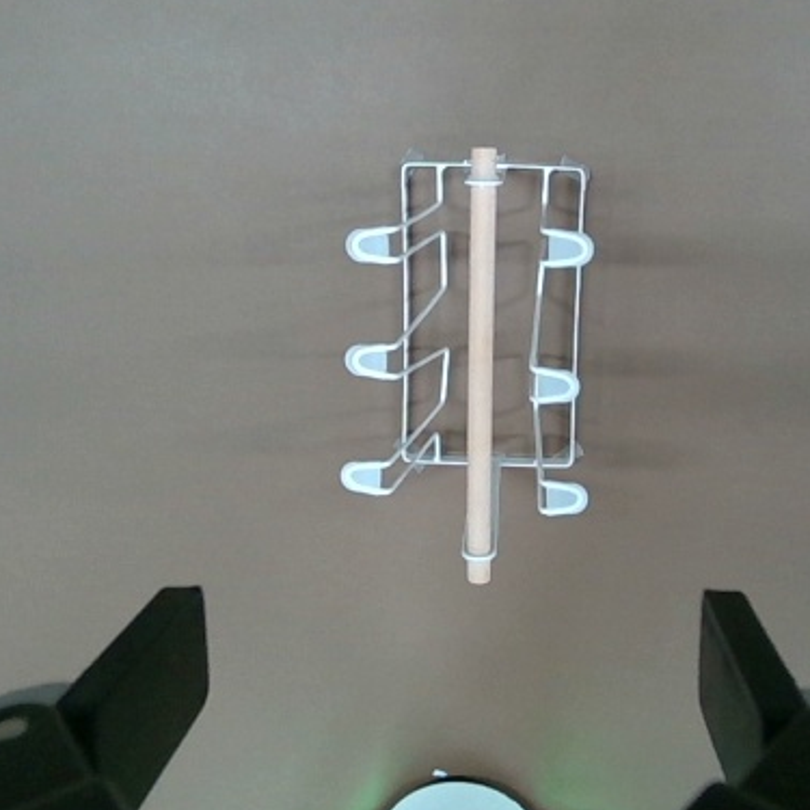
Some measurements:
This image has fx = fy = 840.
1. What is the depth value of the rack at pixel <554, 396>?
48.3 cm
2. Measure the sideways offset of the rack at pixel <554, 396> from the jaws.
3.7 cm right
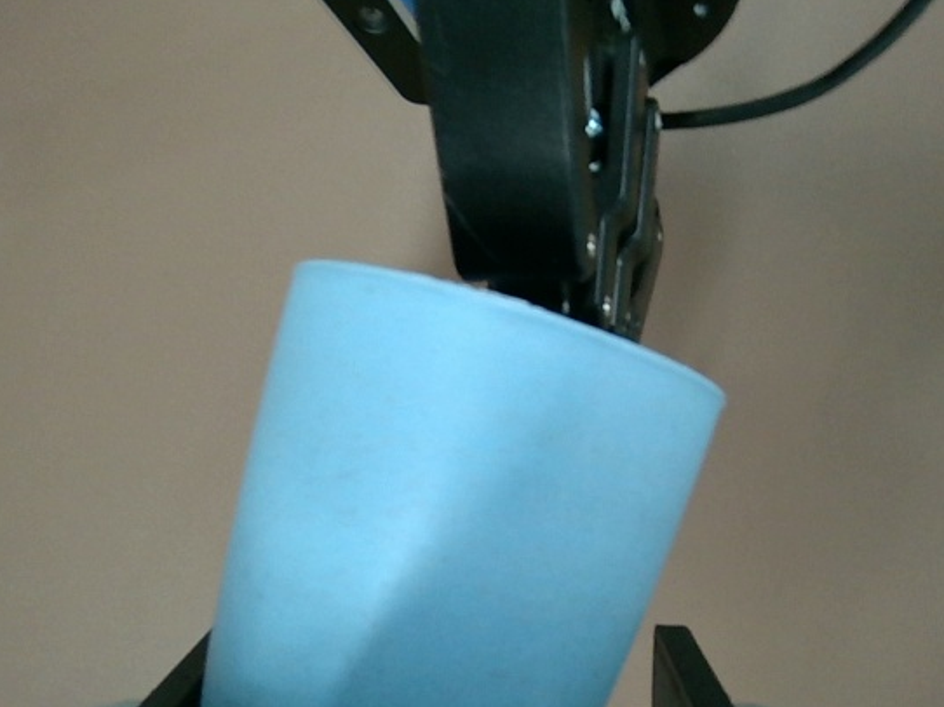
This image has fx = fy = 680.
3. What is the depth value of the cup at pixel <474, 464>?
10.8 cm
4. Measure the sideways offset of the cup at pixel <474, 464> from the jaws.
0.7 cm right
